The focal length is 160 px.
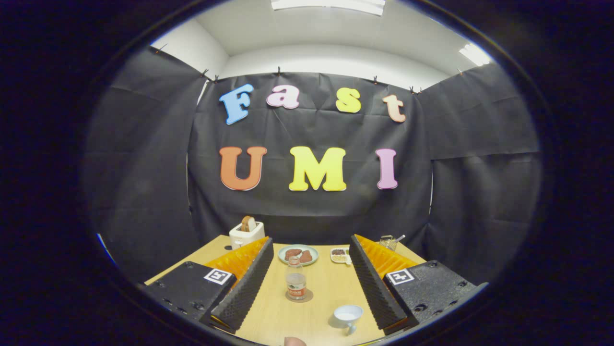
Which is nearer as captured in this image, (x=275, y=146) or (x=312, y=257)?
(x=312, y=257)

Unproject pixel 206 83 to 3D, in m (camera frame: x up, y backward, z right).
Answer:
(0.912, -0.832, -0.876)

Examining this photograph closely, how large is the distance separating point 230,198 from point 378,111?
1.220m

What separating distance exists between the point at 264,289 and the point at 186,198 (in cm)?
81.7

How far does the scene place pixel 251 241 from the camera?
1.972 feet

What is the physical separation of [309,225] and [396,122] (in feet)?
3.392

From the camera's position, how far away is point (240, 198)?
0.884 m

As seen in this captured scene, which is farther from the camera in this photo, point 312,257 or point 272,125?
point 272,125

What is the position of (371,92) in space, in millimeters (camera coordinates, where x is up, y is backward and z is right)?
(775, -989, 462)

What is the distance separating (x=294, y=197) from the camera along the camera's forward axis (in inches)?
35.88

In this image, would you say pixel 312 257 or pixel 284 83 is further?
pixel 284 83

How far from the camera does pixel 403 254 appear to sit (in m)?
0.640

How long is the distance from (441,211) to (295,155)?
1.142 metres

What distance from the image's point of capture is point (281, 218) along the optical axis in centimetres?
89.3

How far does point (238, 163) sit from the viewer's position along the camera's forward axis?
0.899 metres

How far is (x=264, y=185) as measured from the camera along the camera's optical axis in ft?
2.962

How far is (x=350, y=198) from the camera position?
939mm

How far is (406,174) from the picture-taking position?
98.0 cm

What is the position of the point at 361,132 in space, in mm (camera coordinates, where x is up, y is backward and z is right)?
(354, -974, 332)

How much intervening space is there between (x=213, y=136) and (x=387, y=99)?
1.328 meters

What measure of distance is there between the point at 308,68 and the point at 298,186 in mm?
1064
